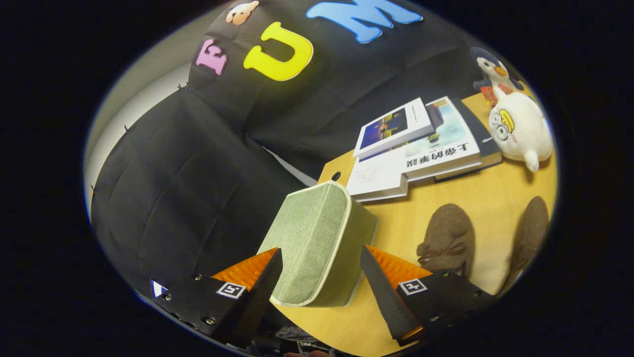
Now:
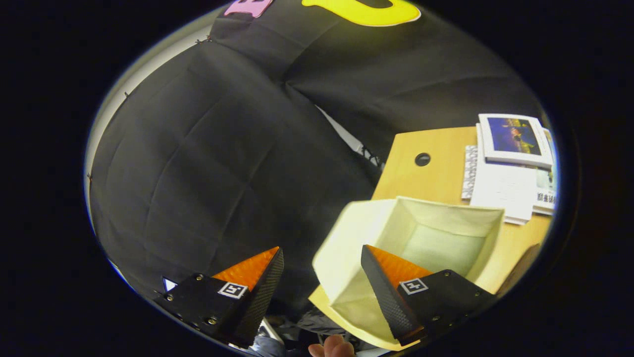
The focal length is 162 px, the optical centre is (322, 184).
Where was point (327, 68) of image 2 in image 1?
[268, 121]
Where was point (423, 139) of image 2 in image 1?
[338, 161]
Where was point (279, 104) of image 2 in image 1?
[239, 152]
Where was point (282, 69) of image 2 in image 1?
[240, 124]
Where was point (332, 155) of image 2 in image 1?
[283, 188]
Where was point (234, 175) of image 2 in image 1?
[210, 205]
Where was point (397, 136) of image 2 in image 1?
[325, 165]
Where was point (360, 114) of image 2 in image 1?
[299, 153]
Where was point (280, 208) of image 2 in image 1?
[246, 231]
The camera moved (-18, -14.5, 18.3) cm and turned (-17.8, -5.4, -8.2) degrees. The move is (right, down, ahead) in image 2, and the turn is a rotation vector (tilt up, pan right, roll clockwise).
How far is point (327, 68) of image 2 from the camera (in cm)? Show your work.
Match in image 1: (268, 121)
Lens distortion: too large to triangulate
Depth ≈ 50.0 cm
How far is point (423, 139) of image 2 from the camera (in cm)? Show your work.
Match in image 1: (338, 161)
Lens distortion: too large to triangulate
Depth ≈ 50.8 cm
